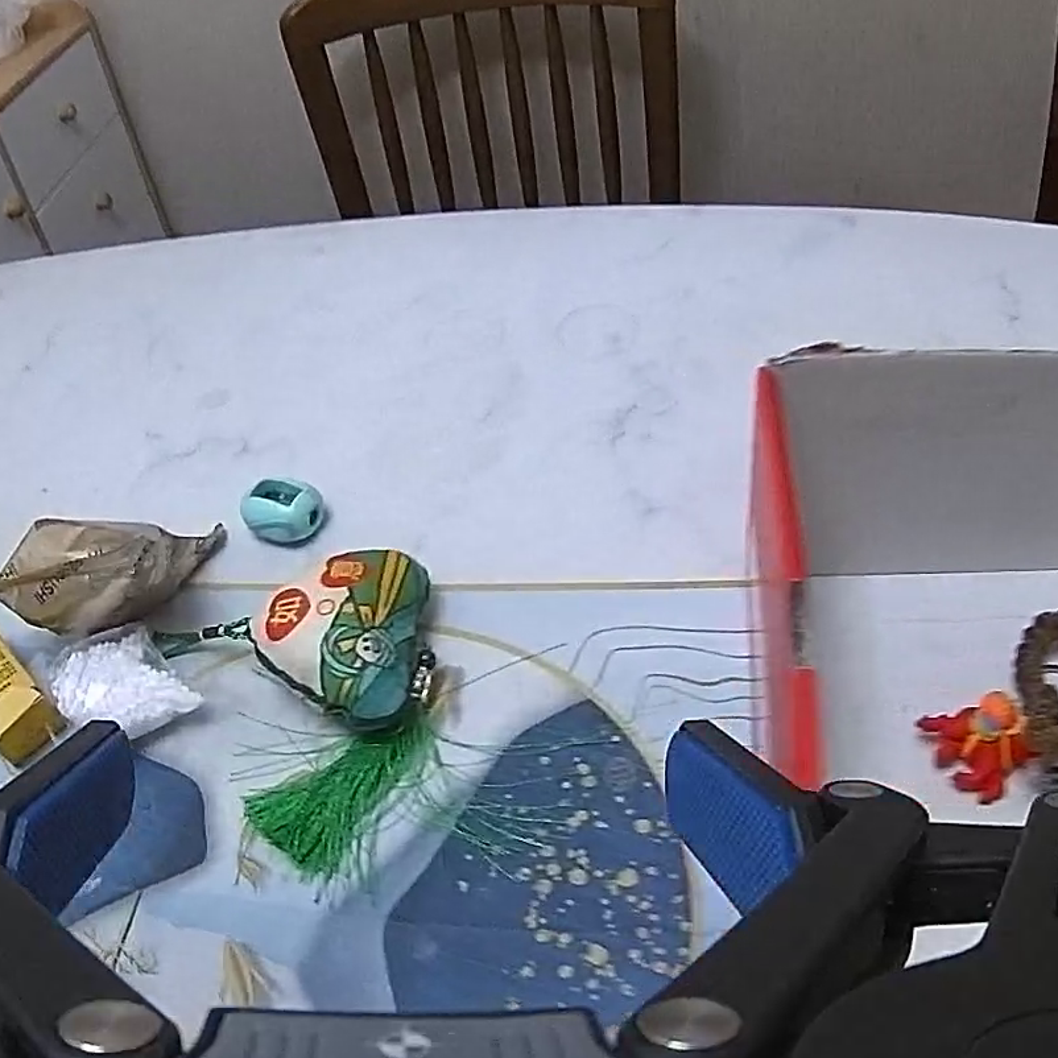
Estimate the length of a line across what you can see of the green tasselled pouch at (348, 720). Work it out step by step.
Actual size ≈ 9.0 cm
Opposite edges: (282, 586), (389, 801)
Size in pixels = √((389 − 282)² + (801 − 586)²) = 240 px
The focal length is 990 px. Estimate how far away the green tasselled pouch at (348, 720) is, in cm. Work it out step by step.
Distance from the camera = focal length × actual size / size in pixels = 990 × 9.0 / 240 = 37.1 cm
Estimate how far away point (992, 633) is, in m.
0.335
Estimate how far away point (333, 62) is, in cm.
112.6
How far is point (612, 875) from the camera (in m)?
0.311
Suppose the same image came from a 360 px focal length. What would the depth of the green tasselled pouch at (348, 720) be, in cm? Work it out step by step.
Distance from the camera = focal length × actual size / size in pixels = 360 × 9.0 / 240 = 13.5 cm
